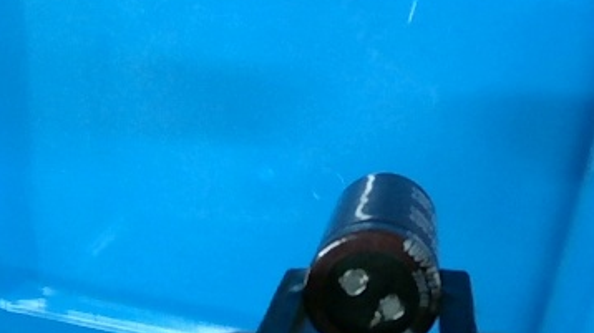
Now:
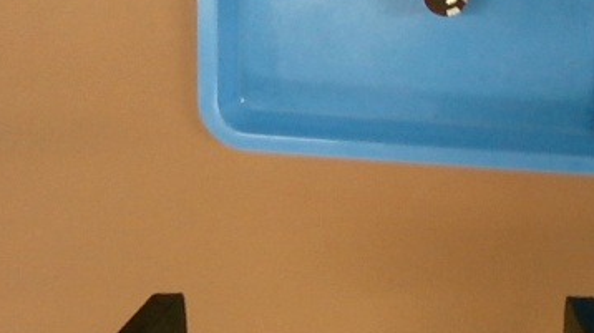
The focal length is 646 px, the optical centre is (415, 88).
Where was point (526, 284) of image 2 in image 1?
out of view
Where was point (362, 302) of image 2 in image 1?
out of view
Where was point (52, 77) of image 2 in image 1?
out of view
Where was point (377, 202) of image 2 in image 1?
out of view
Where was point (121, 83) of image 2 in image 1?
out of view
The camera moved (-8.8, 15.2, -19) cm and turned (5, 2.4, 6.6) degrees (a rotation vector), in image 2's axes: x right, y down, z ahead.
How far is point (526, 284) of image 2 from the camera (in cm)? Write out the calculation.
Same point in image 1: out of view, so can't triangulate
Depth by eye ≈ 54.5 cm
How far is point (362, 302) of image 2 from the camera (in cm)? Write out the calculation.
Same point in image 1: out of view, so can't triangulate
Depth by eye ≈ 54.7 cm
